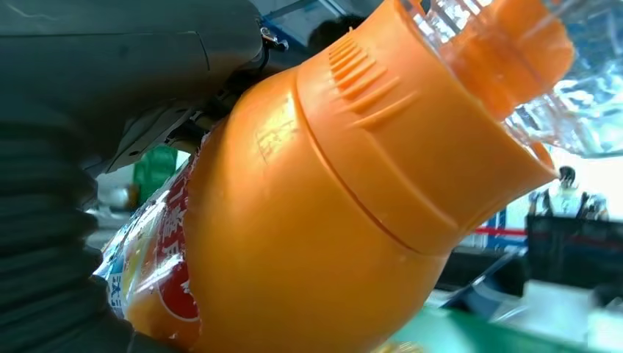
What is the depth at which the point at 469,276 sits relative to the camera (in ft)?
2.53
